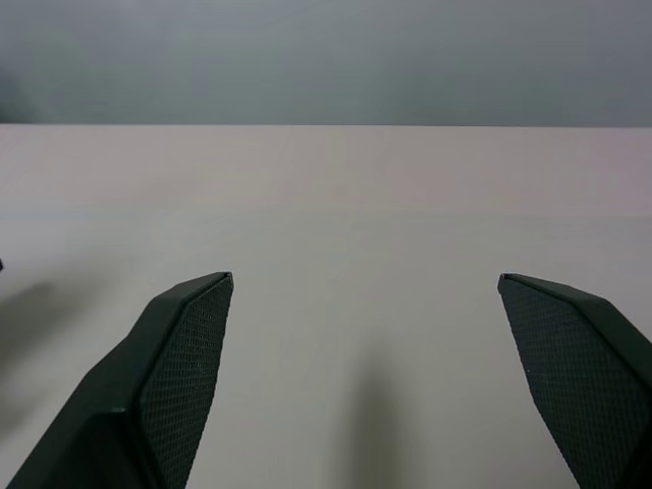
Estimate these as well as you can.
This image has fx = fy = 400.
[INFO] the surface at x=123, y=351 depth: 63 mm
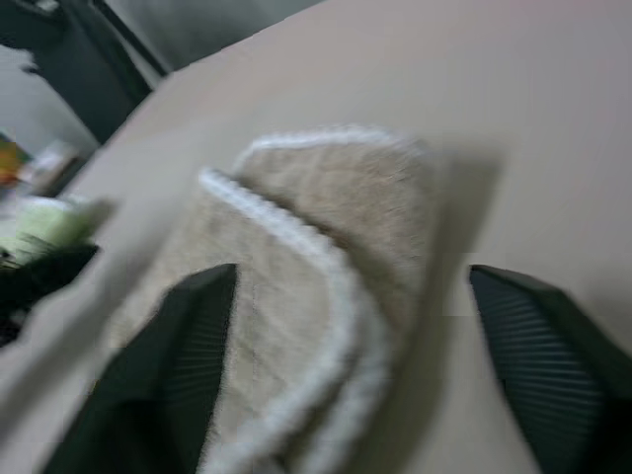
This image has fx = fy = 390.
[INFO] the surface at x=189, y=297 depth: 76 mm
